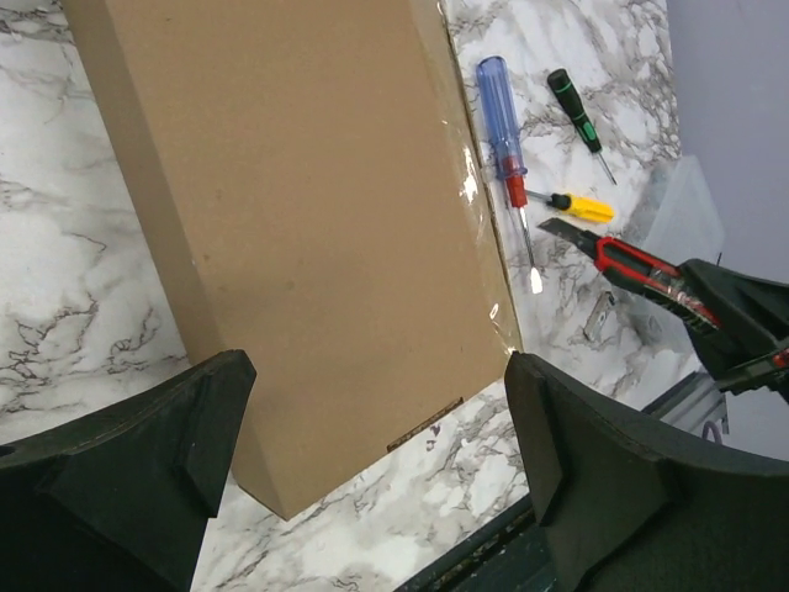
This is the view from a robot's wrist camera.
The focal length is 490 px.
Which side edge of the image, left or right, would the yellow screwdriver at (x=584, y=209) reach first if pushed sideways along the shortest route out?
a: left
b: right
b
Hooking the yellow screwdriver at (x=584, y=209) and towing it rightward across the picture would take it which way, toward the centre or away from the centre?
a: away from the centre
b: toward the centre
a
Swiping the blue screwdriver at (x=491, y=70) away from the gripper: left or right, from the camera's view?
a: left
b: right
b
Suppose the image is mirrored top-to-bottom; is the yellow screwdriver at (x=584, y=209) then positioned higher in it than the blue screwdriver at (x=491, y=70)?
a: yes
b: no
a
